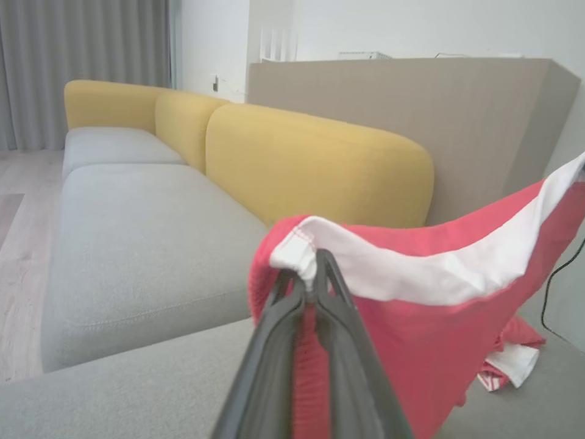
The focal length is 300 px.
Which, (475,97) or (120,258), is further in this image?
(475,97)

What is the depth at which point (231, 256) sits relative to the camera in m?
0.719

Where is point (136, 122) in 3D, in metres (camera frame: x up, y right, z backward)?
(0.781, -1.249, -2.472)

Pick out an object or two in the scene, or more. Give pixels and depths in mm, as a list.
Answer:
- yellow backrest [314,164]: 803 mm

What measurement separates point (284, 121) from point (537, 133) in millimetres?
704

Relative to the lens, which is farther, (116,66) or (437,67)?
(116,66)

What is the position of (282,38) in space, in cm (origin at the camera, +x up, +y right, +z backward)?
(104.9, -5.7, -176.5)

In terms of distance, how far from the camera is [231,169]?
4.189 feet

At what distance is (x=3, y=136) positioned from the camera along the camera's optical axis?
2718mm

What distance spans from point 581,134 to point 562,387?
0.686 m

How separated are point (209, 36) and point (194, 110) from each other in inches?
35.64

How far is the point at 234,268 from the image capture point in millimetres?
686

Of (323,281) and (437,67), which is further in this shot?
(437,67)

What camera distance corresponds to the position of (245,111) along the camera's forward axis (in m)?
1.261

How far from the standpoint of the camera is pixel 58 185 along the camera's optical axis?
2.048m

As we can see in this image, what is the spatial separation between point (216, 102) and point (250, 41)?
421mm

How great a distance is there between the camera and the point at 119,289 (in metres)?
0.570

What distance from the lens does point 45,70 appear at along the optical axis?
8.955 ft
